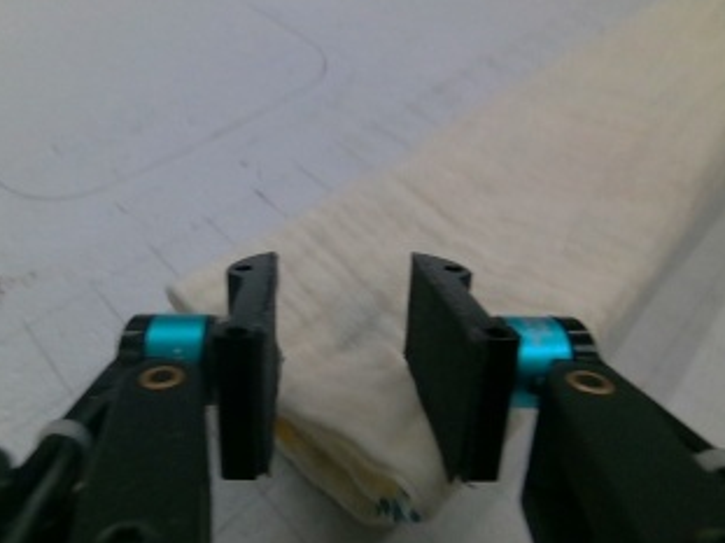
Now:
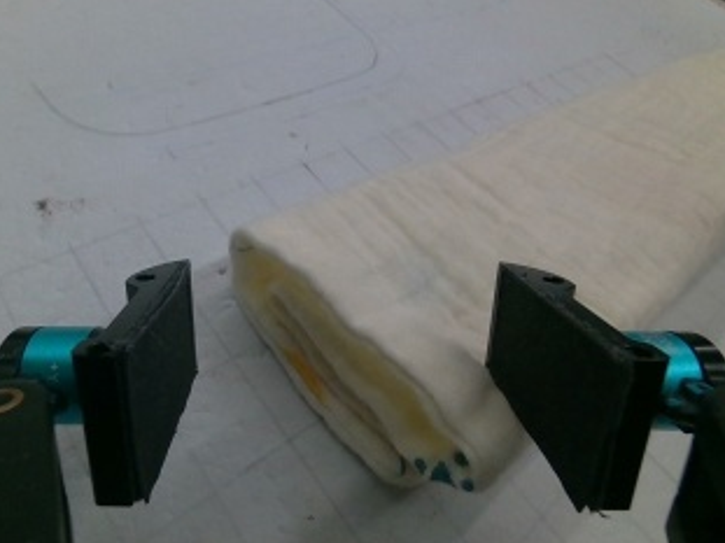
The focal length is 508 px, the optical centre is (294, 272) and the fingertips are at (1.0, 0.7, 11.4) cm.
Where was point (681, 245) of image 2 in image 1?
[653, 219]
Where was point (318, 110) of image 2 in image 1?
[268, 132]
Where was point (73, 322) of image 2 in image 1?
[31, 402]
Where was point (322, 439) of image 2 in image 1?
[296, 485]
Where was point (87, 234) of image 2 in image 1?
[40, 307]
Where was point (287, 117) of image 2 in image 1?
[237, 146]
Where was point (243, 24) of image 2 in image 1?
[185, 58]
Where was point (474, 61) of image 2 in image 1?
[429, 47]
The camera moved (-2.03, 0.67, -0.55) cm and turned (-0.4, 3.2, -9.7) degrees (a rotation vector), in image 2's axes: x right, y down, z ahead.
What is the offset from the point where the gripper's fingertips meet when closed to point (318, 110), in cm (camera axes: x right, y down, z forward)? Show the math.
In image 1: (268, 132)
Lens distortion: small
Corrected for the turn = (268, 132) rotated by (0.4, -3.2, 9.7) degrees = (264, 123)
Shift in x = 264 - 318 = -54 px
Pixels from centre = 264 - 294 = -30 px
Depth = (focal length · move right - pixels from centre · move ahead) / shift = (508 · (-2.03) - (-30) · (-0.55)) / (-54) = (-1031.24 - 16.5) / (-54) = -1047.74 / (-54) = 19.4 cm
Right of the camera = (x - centre x) · depth / focal length = (318 - 294) · 19.4 / 508 = 0.9 cm
Down from the camera = (y - centre y) · depth / focal length = (110 - 272) · 19.4 / 508 = -6.2 cm
Offset = (right, down, depth) - fingertips = (0.9, -6.2, 19.4) - (1.0, 0.7, 11.4) = (-0.1, -6.9, 8.0) cm
Between the fingers? no
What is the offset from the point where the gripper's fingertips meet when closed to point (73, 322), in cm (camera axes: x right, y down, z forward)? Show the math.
In image 1: (31, 402)
Lens distortion: small
Corrected for the turn = (31, 402) rotated by (0.4, -3.2, 9.7) degrees = (-24, 352)
Shift in x = -24 - 73 = -97 px
Pixels from centre = -24 - 294 = -318 px
Depth = (focal length · move right - pixels from centre · move ahead) / shift = (508 · (-2.03) - (-318) · (-0.55)) / (-97) = (-1031.24 - 174.9) / (-97) = -1206.14 / (-97) = 12.4 cm
Right of the camera = (x - centre x) · depth / focal length = (73 - 294) · 12.4 / 508 = -5.4 cm
Down from the camera = (y - centre y) · depth / focal length = (322 - 272) · 12.4 / 508 = 1.2 cm
Offset = (right, down, depth) - fingertips = (-5.4, 1.2, 12.4) - (1.0, 0.7, 11.4) = (-6.4, 0.5, 1.0) cm
Between the fingers? no
